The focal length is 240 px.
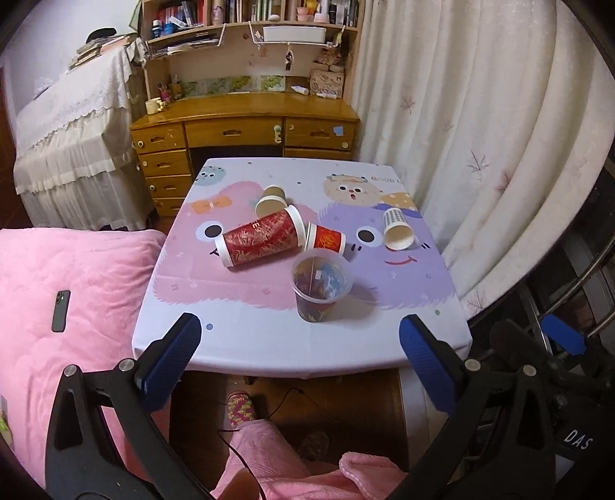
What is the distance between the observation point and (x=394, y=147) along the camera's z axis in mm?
851

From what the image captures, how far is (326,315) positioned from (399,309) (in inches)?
6.35

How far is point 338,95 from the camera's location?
4.581 ft

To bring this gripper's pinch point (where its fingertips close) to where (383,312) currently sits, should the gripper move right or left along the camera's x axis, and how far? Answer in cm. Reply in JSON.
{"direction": "right", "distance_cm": 16.0}

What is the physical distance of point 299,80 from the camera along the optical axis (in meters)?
1.384

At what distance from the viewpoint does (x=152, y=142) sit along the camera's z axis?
1.065 metres

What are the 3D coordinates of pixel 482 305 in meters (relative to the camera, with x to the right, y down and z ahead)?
(0.395, 0.134, 0.395)

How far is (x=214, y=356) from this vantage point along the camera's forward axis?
353mm

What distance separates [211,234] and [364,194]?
1.514ft

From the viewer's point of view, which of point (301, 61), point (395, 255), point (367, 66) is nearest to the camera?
point (395, 255)

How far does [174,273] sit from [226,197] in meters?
0.273

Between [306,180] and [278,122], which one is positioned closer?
[306,180]

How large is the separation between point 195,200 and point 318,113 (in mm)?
805

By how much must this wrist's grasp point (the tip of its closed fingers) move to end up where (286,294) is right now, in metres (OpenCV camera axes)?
(-0.032, 0.062, 0.321)

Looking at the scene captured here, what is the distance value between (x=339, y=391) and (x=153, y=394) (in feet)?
3.506

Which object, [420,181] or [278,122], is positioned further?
[278,122]

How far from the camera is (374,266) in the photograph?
515 millimetres

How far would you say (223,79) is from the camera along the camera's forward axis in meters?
1.344

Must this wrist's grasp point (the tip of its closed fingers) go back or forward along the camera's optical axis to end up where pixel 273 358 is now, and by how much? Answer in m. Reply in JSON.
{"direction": "forward", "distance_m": 0.234}

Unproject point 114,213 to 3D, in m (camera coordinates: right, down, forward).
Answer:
(-1.343, -0.224, 1.287)

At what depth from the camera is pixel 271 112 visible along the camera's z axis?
1.042 m

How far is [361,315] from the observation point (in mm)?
432

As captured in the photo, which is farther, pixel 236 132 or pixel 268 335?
pixel 236 132

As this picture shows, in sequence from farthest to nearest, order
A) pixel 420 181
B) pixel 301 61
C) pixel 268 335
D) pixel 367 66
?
pixel 301 61 > pixel 367 66 > pixel 420 181 > pixel 268 335

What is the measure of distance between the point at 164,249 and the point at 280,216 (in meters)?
0.293

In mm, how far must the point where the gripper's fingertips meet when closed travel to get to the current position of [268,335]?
295

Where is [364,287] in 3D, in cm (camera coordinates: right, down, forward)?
(12.7, 9.0, 47.5)
